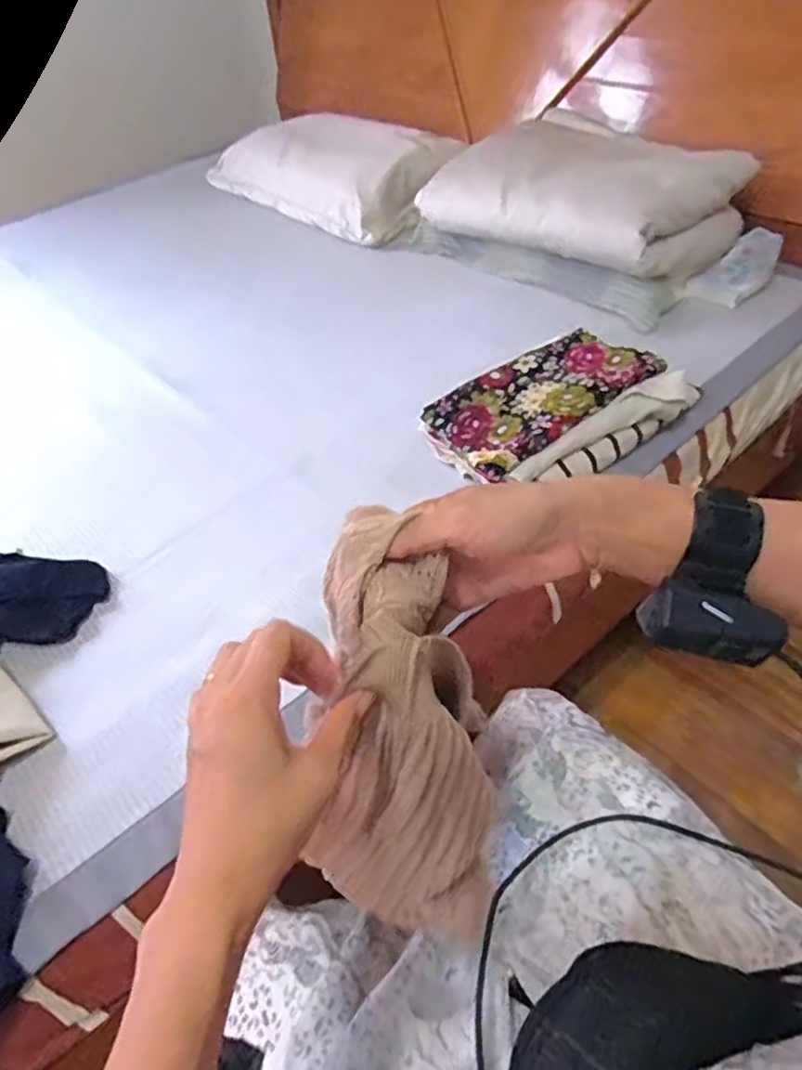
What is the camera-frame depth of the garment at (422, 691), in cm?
43.2
